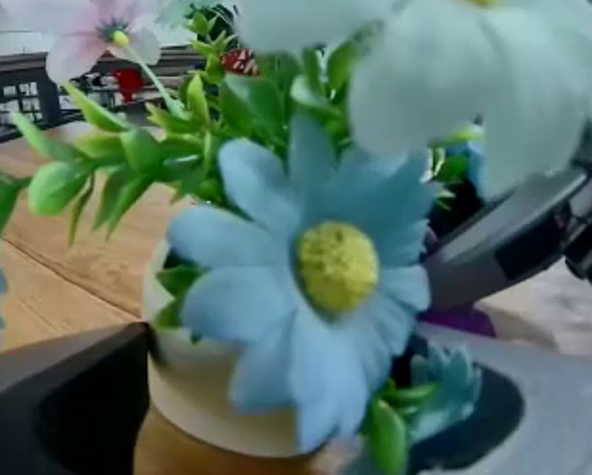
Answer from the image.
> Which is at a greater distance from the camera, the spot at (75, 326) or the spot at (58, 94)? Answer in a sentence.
The spot at (58, 94) is further away.
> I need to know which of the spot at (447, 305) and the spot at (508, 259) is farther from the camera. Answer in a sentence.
The spot at (447, 305) is the farther one.
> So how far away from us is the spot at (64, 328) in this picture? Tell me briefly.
Close to 0.155 meters.
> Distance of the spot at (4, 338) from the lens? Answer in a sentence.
I'd say 0.136 meters.
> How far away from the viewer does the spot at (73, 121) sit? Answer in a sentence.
It's roughly 0.722 meters from the lens.
